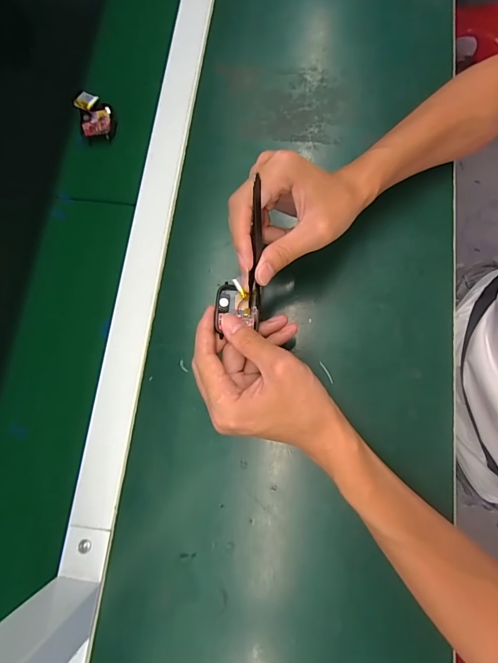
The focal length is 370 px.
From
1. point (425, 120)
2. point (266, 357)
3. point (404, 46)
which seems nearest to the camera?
point (266, 357)

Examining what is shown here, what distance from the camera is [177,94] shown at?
1.384 feet

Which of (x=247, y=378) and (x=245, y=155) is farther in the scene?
(x=245, y=155)

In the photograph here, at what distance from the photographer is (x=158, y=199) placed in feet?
1.331

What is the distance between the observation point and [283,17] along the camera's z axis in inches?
16.61

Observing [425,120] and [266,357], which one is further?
[425,120]

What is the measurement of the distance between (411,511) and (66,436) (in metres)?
0.389

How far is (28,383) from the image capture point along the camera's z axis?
0.477 meters

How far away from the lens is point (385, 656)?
321mm

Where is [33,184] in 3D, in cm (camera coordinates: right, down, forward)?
(-49.9, -35.4, 91.1)

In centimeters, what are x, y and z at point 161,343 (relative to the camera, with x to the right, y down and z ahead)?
(-8.2, 0.9, 38.0)

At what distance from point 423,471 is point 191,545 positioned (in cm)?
21.7

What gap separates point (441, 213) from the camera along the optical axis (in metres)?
0.366

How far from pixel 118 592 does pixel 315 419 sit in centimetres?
23.2

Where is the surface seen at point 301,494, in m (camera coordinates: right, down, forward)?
(0.051, 0.144, 0.348)

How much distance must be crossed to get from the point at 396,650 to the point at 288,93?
54.9 cm

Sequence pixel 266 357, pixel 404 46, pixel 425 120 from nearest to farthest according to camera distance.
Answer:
pixel 266 357
pixel 425 120
pixel 404 46

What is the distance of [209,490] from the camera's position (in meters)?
0.359

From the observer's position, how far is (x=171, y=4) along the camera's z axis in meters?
0.492

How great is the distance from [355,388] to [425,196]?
0.717ft

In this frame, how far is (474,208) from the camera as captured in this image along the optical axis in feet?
3.505

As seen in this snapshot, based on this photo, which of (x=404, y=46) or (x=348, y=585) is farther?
(x=404, y=46)

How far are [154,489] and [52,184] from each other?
2.791 ft
